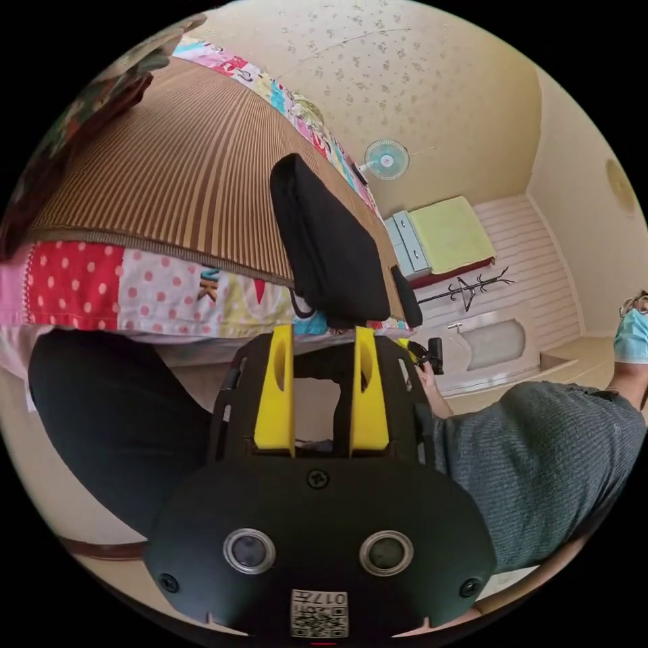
From the viewpoint of this photo, the spot at (430, 197) is 6.7 feet away.
The camera is separated from the spot at (428, 317) by 8.5 feet.
The spot at (161, 293) has a depth from the camera of 0.5 feet.
The real-world distance between the spot at (438, 311) and the spot at (161, 293) is approximately 9.7 feet.
In the real scene, the spot at (268, 252) and the spot at (441, 313) are separated by 9.1 feet, point to point.
The camera's distance to the spot at (441, 313) comes out to 8.0 feet.
In camera coordinates, the spot at (411, 206) has a depth of 7.4 feet.
Checking the spot at (438, 311) against the spot at (268, 252), the one with less depth is the spot at (268, 252).
